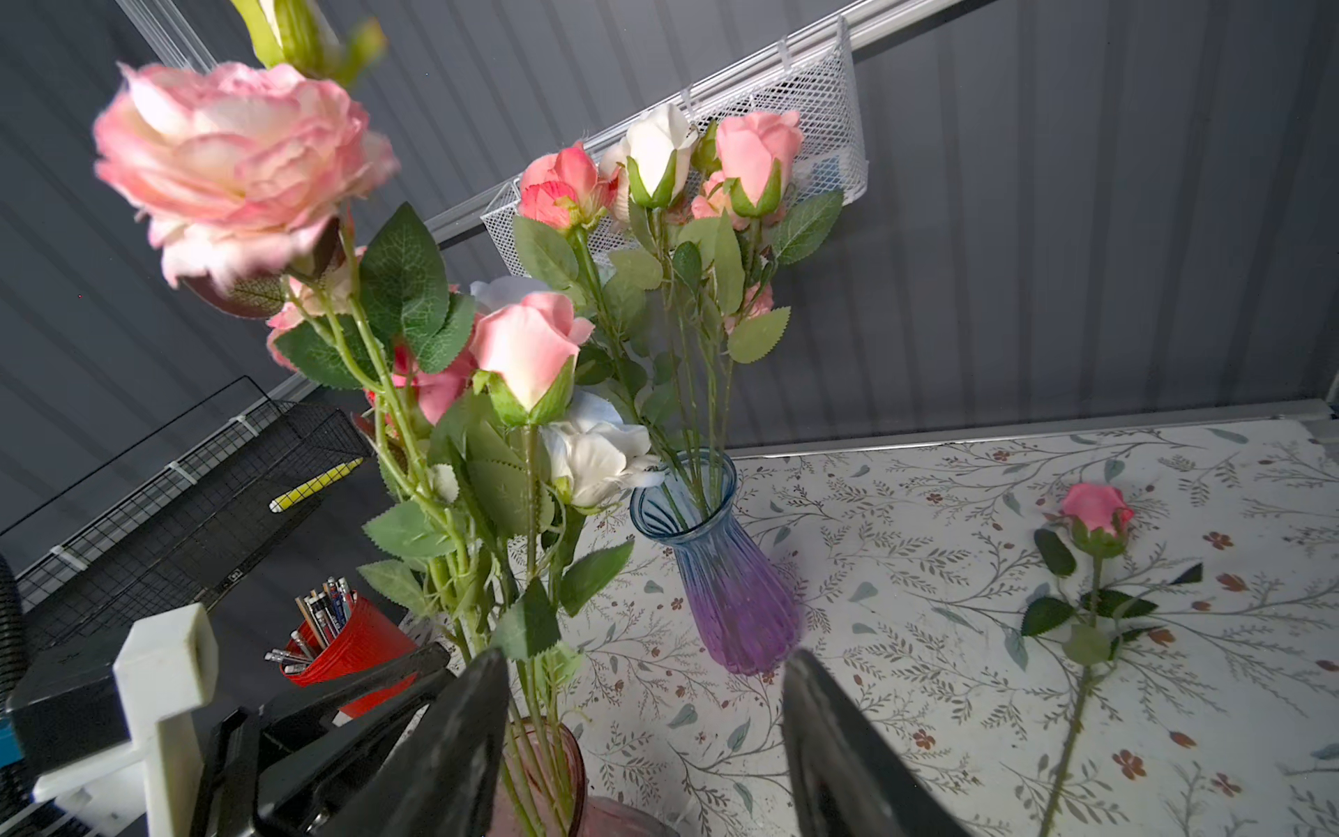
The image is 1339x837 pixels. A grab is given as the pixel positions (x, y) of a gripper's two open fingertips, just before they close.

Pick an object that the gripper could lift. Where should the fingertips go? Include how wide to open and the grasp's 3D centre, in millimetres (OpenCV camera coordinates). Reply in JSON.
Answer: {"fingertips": [[1072, 619], [1099, 695]], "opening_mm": 59, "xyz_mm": [358, 188, 381]}

